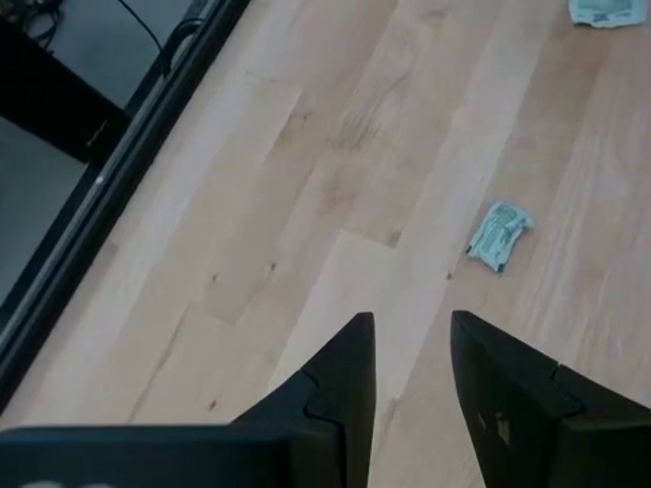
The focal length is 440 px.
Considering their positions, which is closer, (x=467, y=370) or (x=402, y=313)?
(x=467, y=370)

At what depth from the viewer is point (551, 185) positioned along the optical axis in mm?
304

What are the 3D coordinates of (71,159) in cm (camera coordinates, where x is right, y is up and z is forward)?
(-99.2, 33.3, 182.4)

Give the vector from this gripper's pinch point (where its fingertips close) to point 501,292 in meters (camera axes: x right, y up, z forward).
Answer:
(0.100, -0.013, 0.183)

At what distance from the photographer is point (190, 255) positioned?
1.256 ft

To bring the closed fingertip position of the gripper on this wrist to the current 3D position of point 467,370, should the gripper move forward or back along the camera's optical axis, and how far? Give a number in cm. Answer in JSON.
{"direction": "back", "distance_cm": 1.9}

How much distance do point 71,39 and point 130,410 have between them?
2436 millimetres

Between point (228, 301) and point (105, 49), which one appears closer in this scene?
point (228, 301)

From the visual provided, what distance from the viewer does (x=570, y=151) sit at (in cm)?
30.8

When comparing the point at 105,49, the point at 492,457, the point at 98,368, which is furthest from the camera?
the point at 105,49

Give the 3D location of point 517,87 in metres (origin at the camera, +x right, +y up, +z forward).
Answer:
(0.154, 0.126, 0.339)

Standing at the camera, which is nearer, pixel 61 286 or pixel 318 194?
pixel 318 194

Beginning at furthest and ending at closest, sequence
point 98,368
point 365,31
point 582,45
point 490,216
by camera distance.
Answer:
point 365,31 → point 98,368 → point 582,45 → point 490,216

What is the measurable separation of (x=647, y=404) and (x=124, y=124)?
2.016 m

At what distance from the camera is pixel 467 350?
0.088 metres

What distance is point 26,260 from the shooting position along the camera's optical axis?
5.591 ft

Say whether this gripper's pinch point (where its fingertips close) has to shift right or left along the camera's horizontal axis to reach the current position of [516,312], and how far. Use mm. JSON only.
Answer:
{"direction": "right", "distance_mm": 107}

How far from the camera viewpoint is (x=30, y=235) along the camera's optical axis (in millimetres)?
1742

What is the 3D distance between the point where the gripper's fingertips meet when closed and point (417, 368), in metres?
0.200

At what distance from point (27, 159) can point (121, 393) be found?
191.8cm

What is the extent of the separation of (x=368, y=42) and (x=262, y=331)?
27.4 centimetres

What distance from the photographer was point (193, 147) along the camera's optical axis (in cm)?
42.4

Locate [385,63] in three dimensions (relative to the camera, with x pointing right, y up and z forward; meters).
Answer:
(0.055, 0.161, 0.389)

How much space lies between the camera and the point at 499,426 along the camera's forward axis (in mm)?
73

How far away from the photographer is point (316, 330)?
325 mm

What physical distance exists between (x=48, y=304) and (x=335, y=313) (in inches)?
10.02

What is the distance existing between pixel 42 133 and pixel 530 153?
175.6 cm
